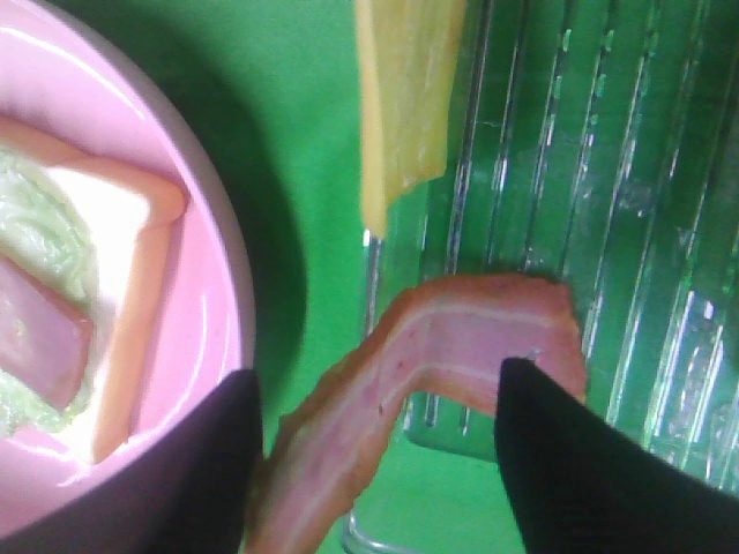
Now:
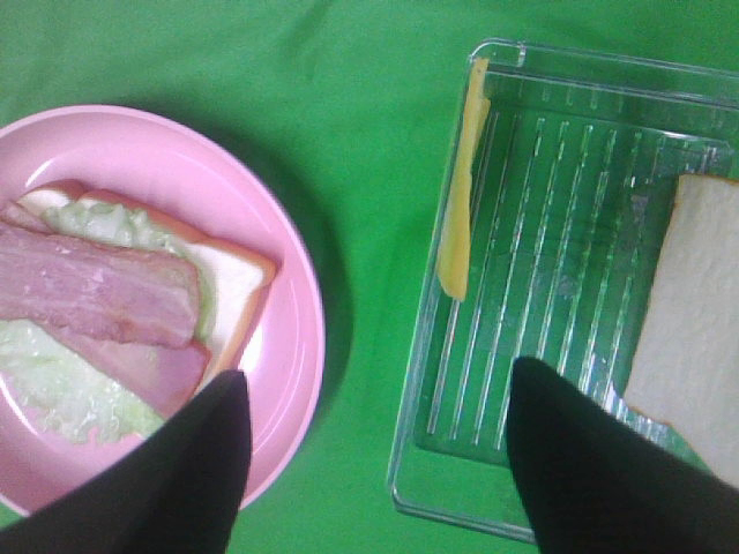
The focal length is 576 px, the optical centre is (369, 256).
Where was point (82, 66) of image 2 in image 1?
out of view
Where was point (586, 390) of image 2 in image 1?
[674, 361]
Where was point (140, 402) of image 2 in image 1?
[24, 387]
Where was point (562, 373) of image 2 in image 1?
[635, 336]
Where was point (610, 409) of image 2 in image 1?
[717, 392]
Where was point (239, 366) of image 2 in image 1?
[162, 334]
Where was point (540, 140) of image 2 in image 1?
out of view
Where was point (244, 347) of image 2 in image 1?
[159, 310]
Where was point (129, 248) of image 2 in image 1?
out of view
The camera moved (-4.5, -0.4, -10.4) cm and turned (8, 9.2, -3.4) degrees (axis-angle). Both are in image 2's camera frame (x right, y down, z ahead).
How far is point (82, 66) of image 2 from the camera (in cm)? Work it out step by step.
In image 1: out of view, so can't triangulate
Depth by eye ≈ 29.6 cm
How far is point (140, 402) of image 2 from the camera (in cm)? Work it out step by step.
In image 1: (24, 387)
Lens distortion: small
With the camera's turn undone = (24, 387) rotated by (-8, -9.2, 3.4) degrees = (-148, 470)
Parallax in x = -148 - 140 = -288 px
Pixels from centre = -148 - 369 = -517 px
Depth = (focal length * move right - pixels from centre * move ahead) / parallax = (576 * (-4.5) - (-517) * (-10.4)) / (-288) = (-2592 - 5376.8) / (-288) = -7968.8 / (-288) = 27.7 cm
